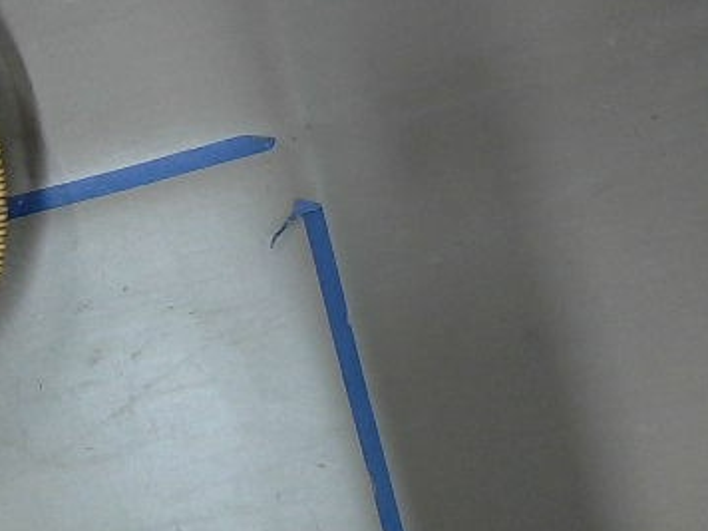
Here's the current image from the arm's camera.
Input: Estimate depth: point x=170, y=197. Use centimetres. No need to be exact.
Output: 42 centimetres
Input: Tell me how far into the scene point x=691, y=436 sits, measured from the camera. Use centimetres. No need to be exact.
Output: 46 centimetres
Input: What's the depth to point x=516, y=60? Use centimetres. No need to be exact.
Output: 42 centimetres
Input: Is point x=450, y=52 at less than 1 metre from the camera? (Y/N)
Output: Y
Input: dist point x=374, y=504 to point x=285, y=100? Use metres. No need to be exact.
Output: 0.20 metres
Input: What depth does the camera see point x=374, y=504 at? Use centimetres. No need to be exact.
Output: 46 centimetres
